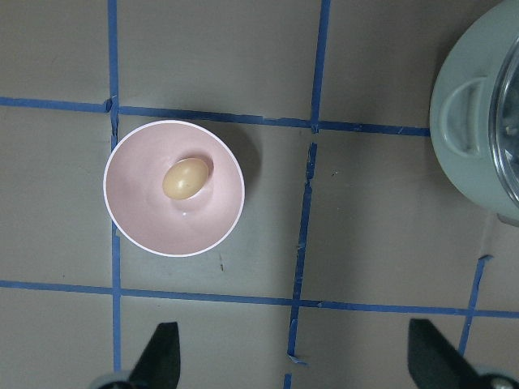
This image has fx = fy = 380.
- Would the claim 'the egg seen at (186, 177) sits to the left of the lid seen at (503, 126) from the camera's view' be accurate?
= yes
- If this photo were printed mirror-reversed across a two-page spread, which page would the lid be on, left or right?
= left
